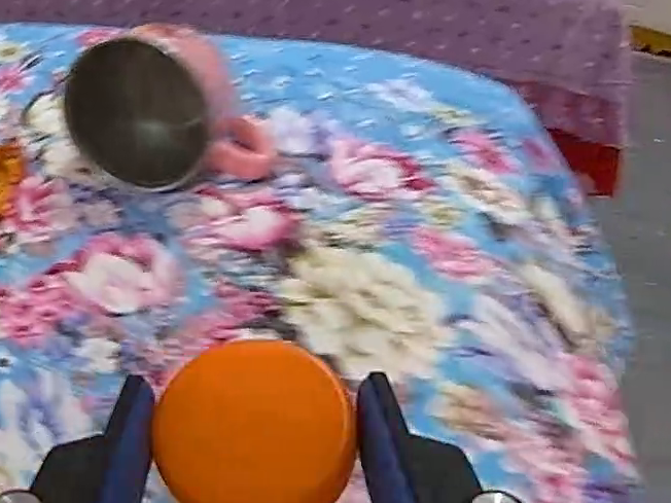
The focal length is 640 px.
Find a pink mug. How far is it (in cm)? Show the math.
Pixel: (149, 103)
Edge pixels: (156, 25), (176, 187)
Span in the image = √((176 - 156)² + (187 - 25)²) = 163 px
Real span ≈ 7.8 cm
Distance = focal length · real span / span in the image = 640 · 7.8 / 163 = 30.6 cm
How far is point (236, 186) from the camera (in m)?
0.309
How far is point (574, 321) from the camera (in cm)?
24.1
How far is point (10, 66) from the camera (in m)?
0.401
